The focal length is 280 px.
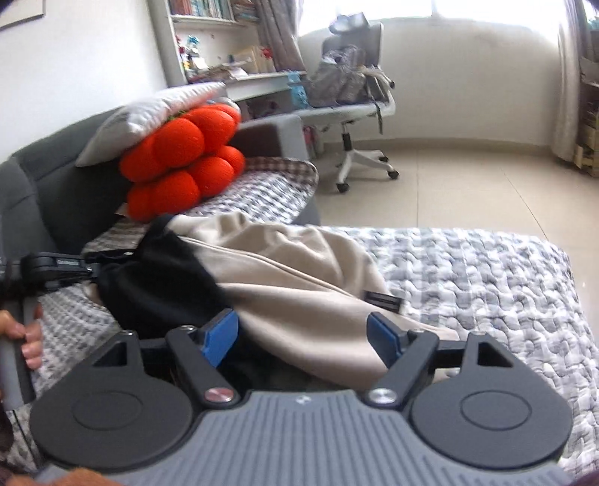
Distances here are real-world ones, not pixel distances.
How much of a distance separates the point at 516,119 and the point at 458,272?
2186 millimetres

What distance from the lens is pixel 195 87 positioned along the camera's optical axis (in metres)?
0.693

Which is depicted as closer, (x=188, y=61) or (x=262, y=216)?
(x=262, y=216)

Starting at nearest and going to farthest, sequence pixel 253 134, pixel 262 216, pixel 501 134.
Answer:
pixel 262 216 → pixel 253 134 → pixel 501 134

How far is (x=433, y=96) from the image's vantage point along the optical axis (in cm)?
172.0

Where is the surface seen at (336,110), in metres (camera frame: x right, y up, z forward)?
(0.180, 0.714, 1.308)

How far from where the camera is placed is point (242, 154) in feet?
2.528

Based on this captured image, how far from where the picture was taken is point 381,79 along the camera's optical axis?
1.311 metres

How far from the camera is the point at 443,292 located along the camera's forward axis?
0.831 ft

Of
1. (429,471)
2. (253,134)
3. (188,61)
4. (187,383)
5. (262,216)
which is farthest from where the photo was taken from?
(188,61)

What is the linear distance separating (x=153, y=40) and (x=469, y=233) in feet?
5.560

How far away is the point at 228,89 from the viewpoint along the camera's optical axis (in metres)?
1.182

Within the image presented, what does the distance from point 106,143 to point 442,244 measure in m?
0.800

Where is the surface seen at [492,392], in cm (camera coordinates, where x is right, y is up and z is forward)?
(4.5, -3.4, 4.8)

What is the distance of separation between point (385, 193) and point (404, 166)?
0.426 meters

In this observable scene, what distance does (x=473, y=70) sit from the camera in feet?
4.786

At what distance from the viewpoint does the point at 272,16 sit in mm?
1574

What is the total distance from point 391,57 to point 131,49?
1.775 m

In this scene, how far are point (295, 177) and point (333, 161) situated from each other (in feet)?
4.267

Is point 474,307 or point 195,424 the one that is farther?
point 474,307

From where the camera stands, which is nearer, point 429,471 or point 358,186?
point 429,471

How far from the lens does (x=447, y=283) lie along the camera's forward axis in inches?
10.29

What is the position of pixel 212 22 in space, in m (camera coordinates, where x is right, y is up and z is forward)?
(-0.589, 1.505, 1.325)
